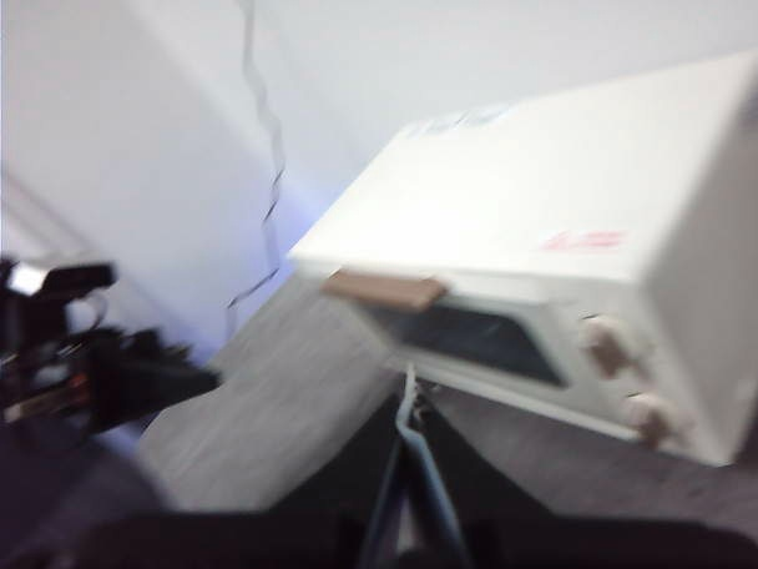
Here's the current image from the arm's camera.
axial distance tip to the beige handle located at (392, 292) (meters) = 0.254
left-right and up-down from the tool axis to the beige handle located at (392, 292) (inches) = 0.4 left and 2.7 down
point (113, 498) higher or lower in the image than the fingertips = lower
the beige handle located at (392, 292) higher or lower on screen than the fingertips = higher
